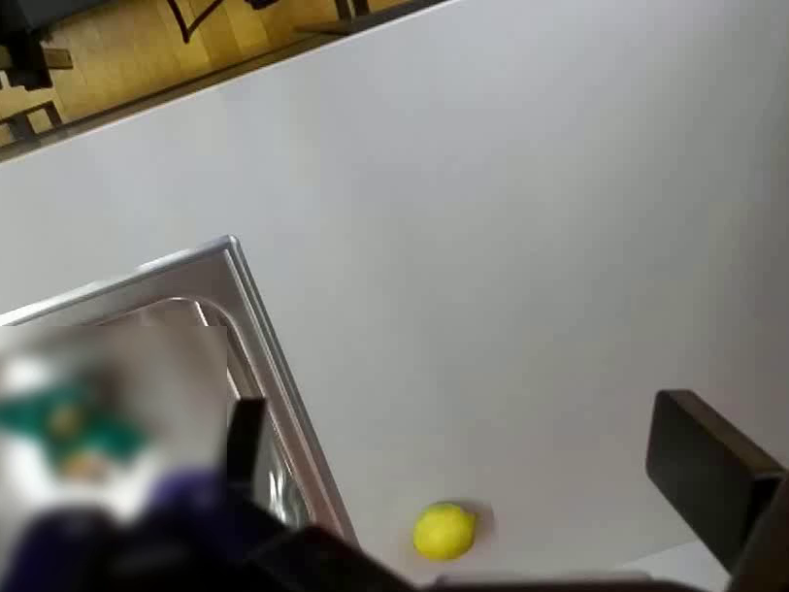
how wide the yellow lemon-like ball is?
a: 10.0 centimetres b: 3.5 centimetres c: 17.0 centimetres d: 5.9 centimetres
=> d: 5.9 centimetres
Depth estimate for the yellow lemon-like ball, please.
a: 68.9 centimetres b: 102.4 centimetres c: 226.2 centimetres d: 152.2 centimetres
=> a: 68.9 centimetres
